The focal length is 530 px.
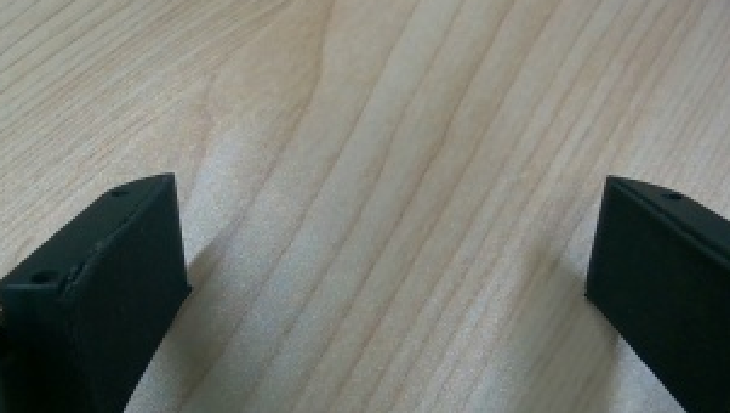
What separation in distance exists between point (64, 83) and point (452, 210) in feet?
0.308

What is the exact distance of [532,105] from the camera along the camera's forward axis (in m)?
0.122

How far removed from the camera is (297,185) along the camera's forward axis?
0.365ft

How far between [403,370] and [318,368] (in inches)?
0.61

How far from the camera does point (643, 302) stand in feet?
0.259

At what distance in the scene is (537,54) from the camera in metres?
0.128

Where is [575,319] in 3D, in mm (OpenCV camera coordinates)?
(40, 21, 101)

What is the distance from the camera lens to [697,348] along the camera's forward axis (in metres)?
0.069

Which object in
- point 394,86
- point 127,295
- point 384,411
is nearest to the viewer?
point 127,295

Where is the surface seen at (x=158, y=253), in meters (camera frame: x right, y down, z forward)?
(-0.032, 0.007, 0.081)

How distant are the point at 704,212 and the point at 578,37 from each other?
7.0cm

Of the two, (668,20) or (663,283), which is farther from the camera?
(668,20)

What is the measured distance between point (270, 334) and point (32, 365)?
42 millimetres

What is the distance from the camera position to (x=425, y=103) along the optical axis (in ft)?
0.397

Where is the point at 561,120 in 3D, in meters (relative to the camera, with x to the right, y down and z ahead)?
(0.044, -0.020, 0.120)

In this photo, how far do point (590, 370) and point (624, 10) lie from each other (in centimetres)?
9.2

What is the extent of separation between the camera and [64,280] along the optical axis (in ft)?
0.200

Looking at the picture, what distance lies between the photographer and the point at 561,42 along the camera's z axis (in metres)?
0.130

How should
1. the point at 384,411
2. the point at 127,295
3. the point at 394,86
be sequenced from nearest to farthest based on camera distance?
the point at 127,295 < the point at 384,411 < the point at 394,86

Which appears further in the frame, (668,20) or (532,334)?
(668,20)

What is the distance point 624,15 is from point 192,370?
131 millimetres

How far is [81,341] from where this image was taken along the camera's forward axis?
0.205ft

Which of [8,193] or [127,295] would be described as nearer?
[127,295]
